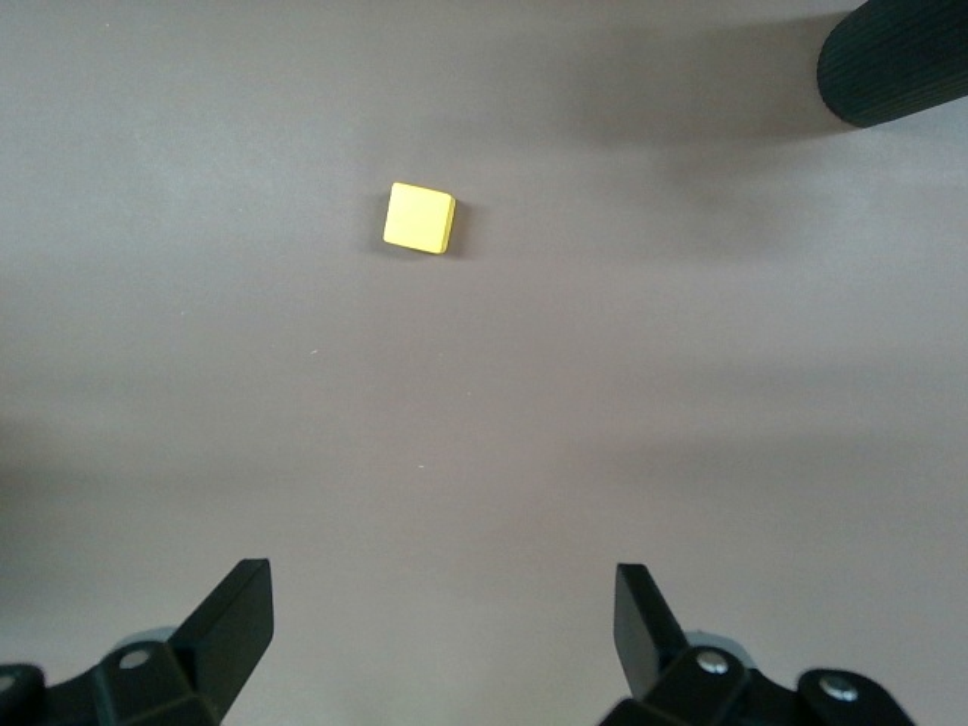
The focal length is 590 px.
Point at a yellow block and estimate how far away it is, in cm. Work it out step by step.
Position in the image: (419, 218)
Opposite edges: (385, 212), (452, 225)
Size in the image = sqrt((452 - 385)^2 + (225 - 212)^2) = 68 px
Physical size ≈ 5.6 cm
Distance = focal length * physical size / size in the image = 590 * 5.6 / 68 = 48.6 cm
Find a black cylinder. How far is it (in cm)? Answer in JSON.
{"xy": [896, 61], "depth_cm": 40.2}
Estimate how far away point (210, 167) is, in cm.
52.8
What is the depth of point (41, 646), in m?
0.640
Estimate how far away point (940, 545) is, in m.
0.588
